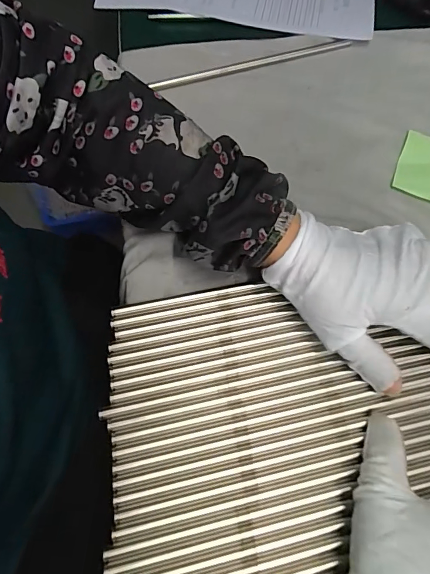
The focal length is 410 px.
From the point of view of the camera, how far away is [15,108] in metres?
0.20

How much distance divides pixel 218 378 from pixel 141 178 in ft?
0.44

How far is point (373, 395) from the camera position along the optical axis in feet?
0.89

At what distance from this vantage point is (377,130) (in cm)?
36.6

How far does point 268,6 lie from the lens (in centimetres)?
40.7

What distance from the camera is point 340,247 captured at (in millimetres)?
265

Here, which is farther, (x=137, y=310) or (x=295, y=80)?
(x=295, y=80)

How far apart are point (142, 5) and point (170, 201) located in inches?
11.60

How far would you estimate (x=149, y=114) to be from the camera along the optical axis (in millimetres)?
226

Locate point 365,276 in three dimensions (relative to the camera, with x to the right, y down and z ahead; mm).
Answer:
(95, -9, 261)

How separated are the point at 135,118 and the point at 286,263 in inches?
4.87

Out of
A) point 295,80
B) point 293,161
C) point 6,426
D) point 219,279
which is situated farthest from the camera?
point 295,80

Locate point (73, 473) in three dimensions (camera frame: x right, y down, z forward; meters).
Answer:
(-0.134, 0.174, 0.395)

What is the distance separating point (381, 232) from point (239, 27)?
270mm

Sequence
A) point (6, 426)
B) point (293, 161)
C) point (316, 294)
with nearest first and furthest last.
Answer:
1. point (6, 426)
2. point (316, 294)
3. point (293, 161)

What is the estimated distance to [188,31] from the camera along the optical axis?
41.5cm

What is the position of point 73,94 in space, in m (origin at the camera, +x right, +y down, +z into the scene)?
(-0.078, -0.107, 0.213)

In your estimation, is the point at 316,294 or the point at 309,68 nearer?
the point at 316,294

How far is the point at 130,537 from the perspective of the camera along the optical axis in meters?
0.23

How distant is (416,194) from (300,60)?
18.2cm

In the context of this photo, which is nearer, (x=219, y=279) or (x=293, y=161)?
(x=219, y=279)

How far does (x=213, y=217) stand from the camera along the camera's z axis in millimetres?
236

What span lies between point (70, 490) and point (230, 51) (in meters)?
0.45
